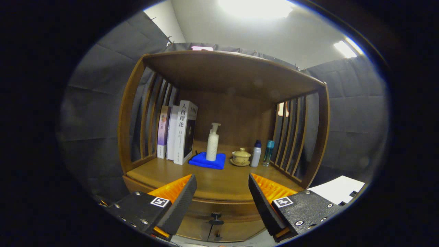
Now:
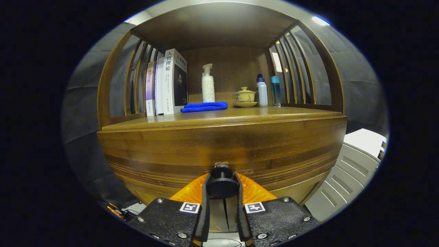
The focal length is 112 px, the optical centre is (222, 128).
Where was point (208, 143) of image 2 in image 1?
[211, 209]
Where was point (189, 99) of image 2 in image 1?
[194, 145]
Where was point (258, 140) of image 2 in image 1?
[237, 210]
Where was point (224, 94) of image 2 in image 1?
[225, 146]
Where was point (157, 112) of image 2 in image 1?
[167, 158]
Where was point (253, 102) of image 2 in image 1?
[246, 163]
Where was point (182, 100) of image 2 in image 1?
[189, 148]
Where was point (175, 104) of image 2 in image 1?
[184, 156]
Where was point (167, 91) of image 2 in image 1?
[179, 146]
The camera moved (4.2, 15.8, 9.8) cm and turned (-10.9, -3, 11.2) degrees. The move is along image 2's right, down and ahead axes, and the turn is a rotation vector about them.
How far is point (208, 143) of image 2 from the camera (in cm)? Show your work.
Same point in image 1: (211, 209)
Lens distortion: too large to triangulate
Depth ≈ 13.6 cm
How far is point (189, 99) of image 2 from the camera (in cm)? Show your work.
Same point in image 1: (194, 145)
Lens distortion: too large to triangulate
Depth ≈ 46.9 cm
